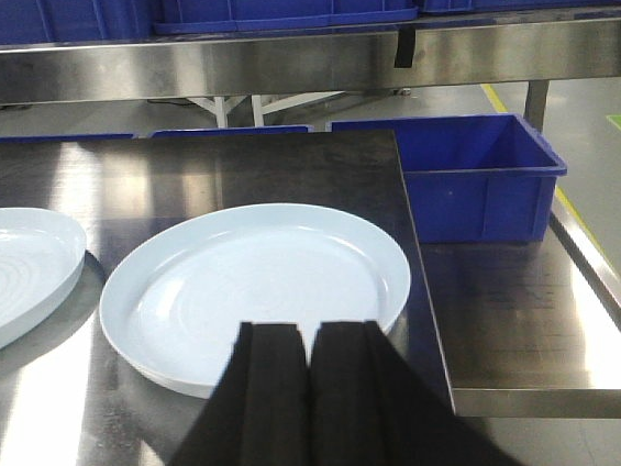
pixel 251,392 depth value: 4 in
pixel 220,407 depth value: 4 in
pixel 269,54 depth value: 22 in
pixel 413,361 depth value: 12 in
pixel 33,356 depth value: 12 in
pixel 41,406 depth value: 11 in
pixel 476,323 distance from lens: 35 in
